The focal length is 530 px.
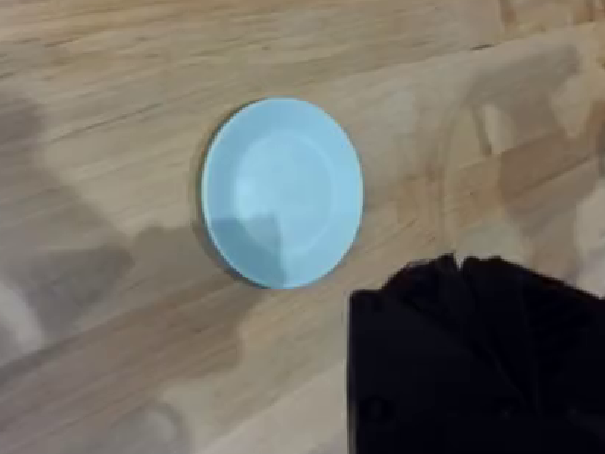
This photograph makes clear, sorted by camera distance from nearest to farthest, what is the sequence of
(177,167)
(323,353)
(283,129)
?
(177,167), (283,129), (323,353)

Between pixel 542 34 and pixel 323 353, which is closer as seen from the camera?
pixel 323 353

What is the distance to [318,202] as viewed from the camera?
13.48 inches

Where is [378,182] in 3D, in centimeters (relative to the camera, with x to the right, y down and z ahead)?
(5.4, -3.2, 37.7)

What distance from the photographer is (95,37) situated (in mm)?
269

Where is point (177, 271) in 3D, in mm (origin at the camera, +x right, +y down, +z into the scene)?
(-67, 24, 296)

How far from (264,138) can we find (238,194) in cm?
3.7

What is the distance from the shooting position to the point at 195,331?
0.303m

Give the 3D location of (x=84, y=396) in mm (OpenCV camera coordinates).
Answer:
(-107, 84, 271)

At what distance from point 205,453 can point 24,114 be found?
20.2 cm

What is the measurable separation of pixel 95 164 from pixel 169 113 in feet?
0.155

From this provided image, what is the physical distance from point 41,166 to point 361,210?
190 millimetres

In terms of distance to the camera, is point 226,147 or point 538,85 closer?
point 226,147

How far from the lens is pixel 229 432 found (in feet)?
1.039

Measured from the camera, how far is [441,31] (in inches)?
16.07

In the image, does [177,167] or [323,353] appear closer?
[177,167]

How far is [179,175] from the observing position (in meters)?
0.295

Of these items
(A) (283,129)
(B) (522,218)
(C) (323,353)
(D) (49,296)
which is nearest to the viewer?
(D) (49,296)

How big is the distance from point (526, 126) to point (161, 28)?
1.109ft

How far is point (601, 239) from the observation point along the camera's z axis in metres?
0.566

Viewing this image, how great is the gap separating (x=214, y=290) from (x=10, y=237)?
0.344ft

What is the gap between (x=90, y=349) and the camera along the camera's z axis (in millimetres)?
271

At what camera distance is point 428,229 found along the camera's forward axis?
40.9cm
